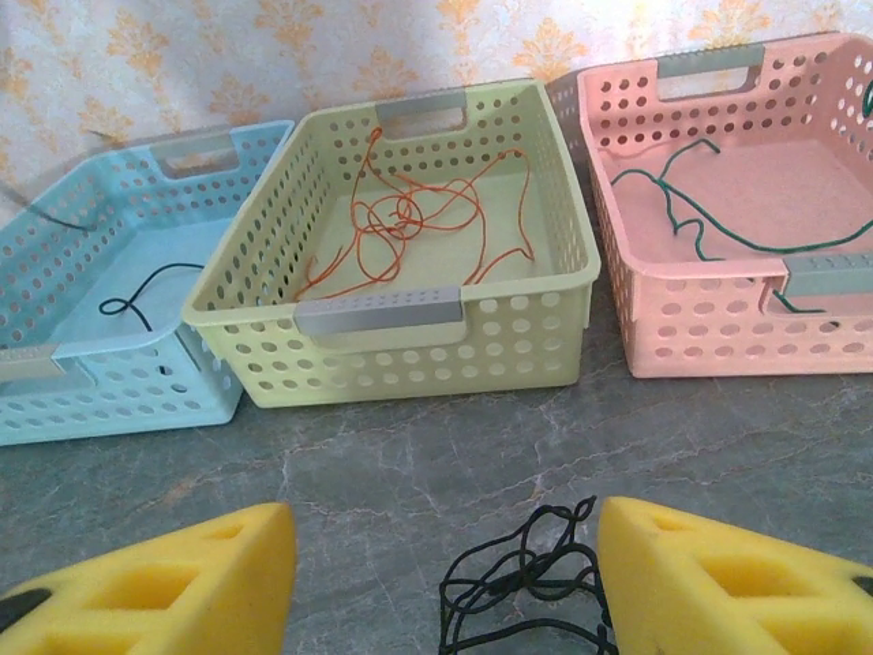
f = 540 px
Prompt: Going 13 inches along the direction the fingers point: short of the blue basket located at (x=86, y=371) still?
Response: no

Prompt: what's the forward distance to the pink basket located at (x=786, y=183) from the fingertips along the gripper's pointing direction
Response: 34.5 centimetres along the approach axis.

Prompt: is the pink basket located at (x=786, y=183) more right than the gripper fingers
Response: yes

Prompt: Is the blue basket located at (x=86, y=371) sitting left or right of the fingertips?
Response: Should be left.

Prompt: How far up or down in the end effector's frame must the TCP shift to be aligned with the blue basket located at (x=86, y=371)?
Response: Shift 7.3 centimetres down.

